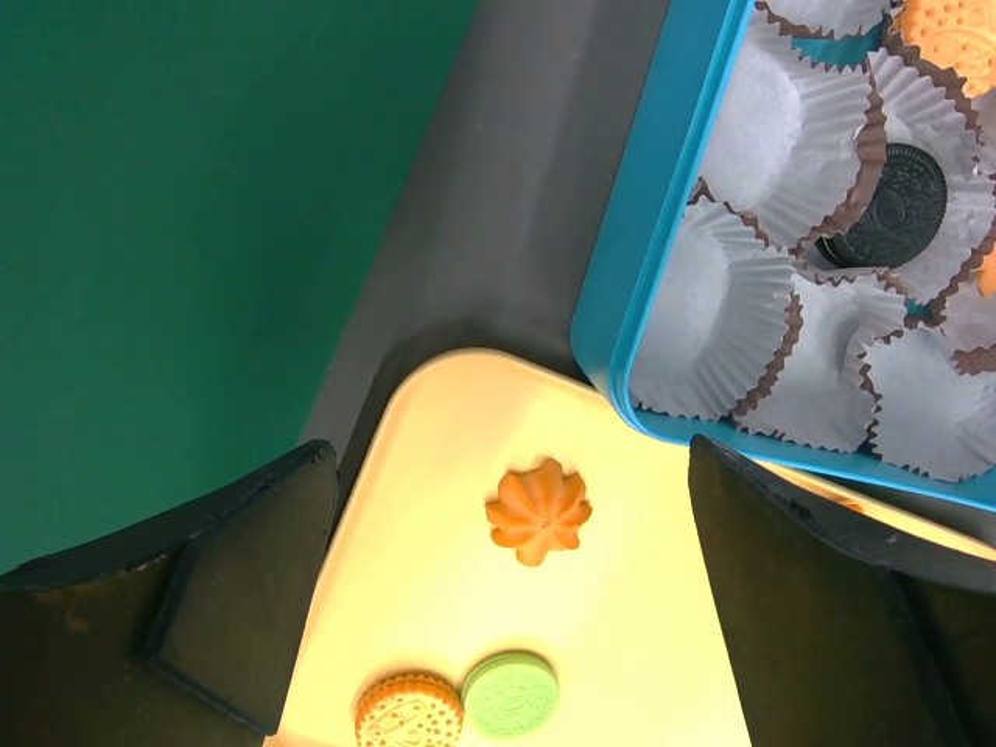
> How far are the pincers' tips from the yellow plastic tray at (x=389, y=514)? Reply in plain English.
The separation between the fingertips and the yellow plastic tray at (x=389, y=514) measures 11.1cm.
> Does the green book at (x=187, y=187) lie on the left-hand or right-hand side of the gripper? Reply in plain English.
The side of the gripper that the green book at (x=187, y=187) is on is the left.
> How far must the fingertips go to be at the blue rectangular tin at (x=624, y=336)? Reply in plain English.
From the fingertips, the distance to the blue rectangular tin at (x=624, y=336) comes to 5.4cm.
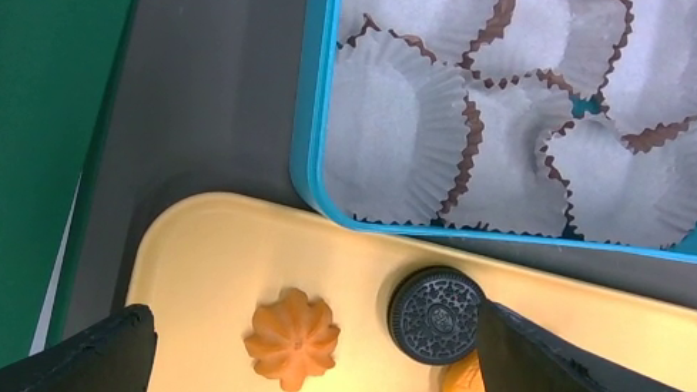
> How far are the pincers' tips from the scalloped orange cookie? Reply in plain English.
The separation between the fingertips and the scalloped orange cookie measures 9.9cm.
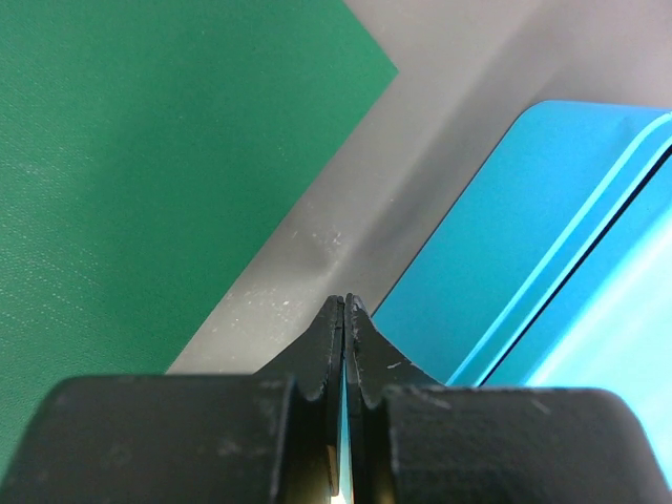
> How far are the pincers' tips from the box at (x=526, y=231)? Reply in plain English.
The separation between the fingertips and the box at (x=526, y=231) measures 6.8cm.
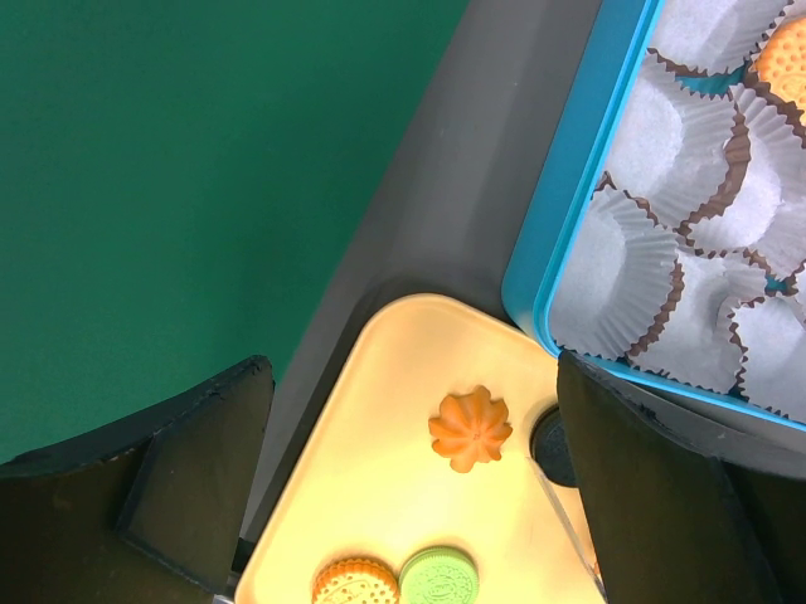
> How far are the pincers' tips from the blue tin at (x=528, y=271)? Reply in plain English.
The separation between the fingertips and the blue tin at (x=528, y=271) measures 8.6cm.
